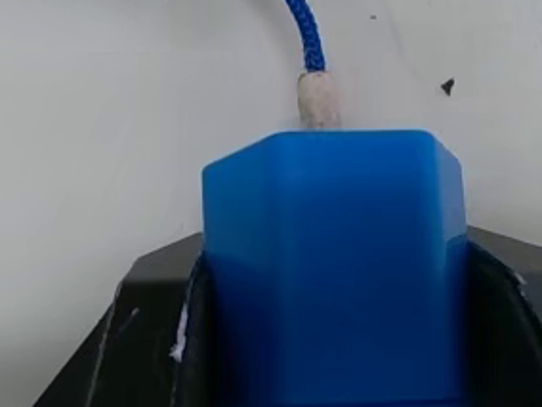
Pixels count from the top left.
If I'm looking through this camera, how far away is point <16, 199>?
~10.5 centimeters.

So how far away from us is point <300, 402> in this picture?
~7.6 centimeters.

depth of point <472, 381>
~8.2 centimeters.

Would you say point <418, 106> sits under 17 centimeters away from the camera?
Yes.

